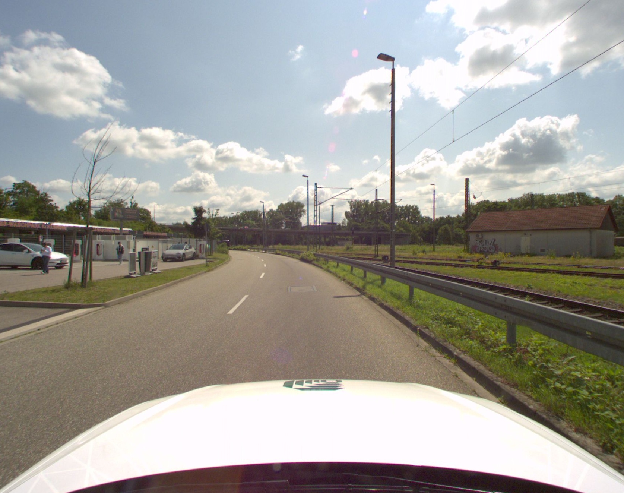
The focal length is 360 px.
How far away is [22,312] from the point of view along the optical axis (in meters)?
8.54

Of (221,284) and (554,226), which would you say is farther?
(554,226)

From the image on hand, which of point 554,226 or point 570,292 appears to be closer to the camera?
point 570,292

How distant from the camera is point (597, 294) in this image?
11003 millimetres

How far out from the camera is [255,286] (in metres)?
13.8

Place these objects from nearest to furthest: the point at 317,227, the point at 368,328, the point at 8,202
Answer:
1. the point at 368,328
2. the point at 317,227
3. the point at 8,202

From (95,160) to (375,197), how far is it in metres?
36.7

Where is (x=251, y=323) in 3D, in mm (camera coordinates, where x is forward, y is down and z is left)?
(7118, 1489, 1207)

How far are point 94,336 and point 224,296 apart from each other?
4965mm

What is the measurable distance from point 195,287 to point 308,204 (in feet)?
110

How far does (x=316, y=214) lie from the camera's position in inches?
1406

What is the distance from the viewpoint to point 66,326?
727 cm

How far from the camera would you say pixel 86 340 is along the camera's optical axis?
20.0 ft

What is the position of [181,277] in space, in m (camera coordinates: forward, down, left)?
(17.20, 1.43, 6.24)

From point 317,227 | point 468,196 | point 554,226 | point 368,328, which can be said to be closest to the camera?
point 368,328

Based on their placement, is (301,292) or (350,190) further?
(350,190)

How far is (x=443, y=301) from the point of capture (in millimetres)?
7654

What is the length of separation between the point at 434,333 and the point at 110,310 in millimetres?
7769

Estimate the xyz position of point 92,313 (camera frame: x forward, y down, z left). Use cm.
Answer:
(866, 159, 529)

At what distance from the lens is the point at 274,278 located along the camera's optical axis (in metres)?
16.9

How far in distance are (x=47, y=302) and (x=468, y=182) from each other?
61449 millimetres

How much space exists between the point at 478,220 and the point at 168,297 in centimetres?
5366

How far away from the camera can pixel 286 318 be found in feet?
24.9
